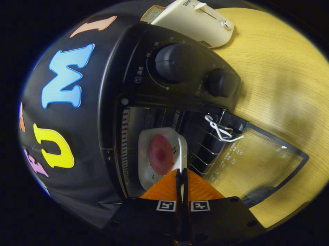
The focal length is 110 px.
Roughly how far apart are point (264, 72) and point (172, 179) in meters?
0.240

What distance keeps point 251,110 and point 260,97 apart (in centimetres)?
3.2

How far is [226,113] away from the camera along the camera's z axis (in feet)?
0.440

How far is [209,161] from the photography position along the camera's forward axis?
156 millimetres

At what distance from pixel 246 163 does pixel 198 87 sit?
0.515 ft

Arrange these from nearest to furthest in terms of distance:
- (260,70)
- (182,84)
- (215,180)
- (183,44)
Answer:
(183,44) → (182,84) → (260,70) → (215,180)

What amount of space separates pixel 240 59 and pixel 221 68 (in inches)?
4.98

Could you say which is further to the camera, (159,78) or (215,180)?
(215,180)

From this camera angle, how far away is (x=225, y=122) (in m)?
0.136

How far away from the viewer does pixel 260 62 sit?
10.8 centimetres

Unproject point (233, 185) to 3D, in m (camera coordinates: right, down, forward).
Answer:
(0.119, 0.133, 0.140)

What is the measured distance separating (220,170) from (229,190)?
0.176 feet

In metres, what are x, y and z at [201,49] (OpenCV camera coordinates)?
(0.029, -0.076, 0.073)

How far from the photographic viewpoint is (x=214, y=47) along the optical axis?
0.195 metres

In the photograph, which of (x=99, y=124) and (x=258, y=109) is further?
(x=258, y=109)

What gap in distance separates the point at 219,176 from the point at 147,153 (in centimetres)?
15.4

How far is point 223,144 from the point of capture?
0.138 metres

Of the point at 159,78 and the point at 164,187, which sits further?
the point at 164,187

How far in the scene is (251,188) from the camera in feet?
0.348

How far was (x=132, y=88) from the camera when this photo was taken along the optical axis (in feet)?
0.227

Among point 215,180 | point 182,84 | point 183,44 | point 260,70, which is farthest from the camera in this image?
point 215,180

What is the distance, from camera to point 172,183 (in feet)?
0.341

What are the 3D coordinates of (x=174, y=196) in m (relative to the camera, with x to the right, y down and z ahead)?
(0.005, 0.077, 0.078)
